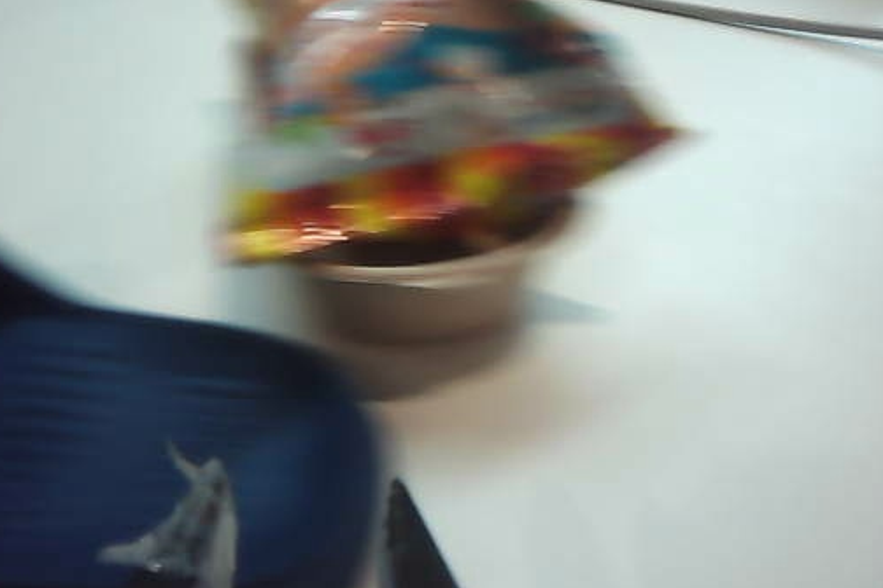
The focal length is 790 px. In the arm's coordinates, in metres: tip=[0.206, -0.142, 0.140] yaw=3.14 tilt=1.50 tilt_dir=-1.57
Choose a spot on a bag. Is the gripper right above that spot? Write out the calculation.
Bag: at (423, 100)
Spot straight below the gripper: below the image
Gap right in the image ~ 0.018 m
Gap up in the image ~ 0.154 m
Image right, in the arm's axes = (cos(yaw), sin(yaw)) = (cos(3.14), sin(3.14)) = (-1.000, 0.002)
Image up, in the arm's axes = (-sin(yaw), cos(yaw)) = (-0.002, -1.000)
Move = gap right * image right + gap up * image up = 0.018 * (-1.000, 0.002) + 0.154 * (-0.002, -1.000) = (-0.018, -0.154) m
Target = tip + move = (0.206, -0.142) + (-0.018, -0.154) = (0.188, -0.296) m
Distance to move = sqrt((-0.018)**2 + (-0.154)**2) = 0.155 m
Lined up (within 0.02 m)? 0.155 >= 0.02, so no
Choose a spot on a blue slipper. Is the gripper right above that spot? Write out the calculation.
Blue slipper: at (53, 417)
Spot straight below the gripper: below the image
Gap right in the image ~ -0.090 m
Gap up in the image ~ 0.092 m
Image right, in the arm's axes = (cos(yaw), sin(yaw)) = (cos(3.14), sin(3.14)) = (-1.000, 0.002)
Image up, in the arm's axes = (-sin(yaw), cos(yaw)) = (-0.002, -1.000)
Move = gap right * image right + gap up * image up = -0.090 * (-1.000, 0.002) + 0.092 * (-0.002, -1.000) = (0.090, -0.092) m
Target = tip + move = (0.206, -0.142) + (0.090, -0.092) = (0.296, -0.234) m
Distance to move = sqrt(0.090**2 + (-0.092)**2) = 0.129 m
Lined up (within 0.02 m)? 0.129 >= 0.02, so no
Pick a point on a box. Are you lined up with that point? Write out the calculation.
Box: at (426, 289)
Spot straight below the gripper: below the image
Gap right in the image ~ 0.016 m
Gap up in the image ~ 0.122 m
Image right, in the arm's axes = (cos(yaw), sin(yaw)) = (cos(3.14), sin(3.14)) = (-1.000, 0.002)
Image up, in the arm's axes = (-sin(yaw), cos(yaw)) = (-0.002, -1.000)
Move = gap right * image right + gap up * image up = 0.016 * (-1.000, 0.002) + 0.122 * (-0.002, -1.000) = (-0.016, -0.122) m
Target = tip + move = (0.206, -0.142) + (-0.016, -0.122) = (0.190, -0.264) m
Distance to move = sqrt((-0.016)**2 + (-0.122)**2) = 0.123 m
Lined up (within 0.02 m)? 0.123 >= 0.02, so no
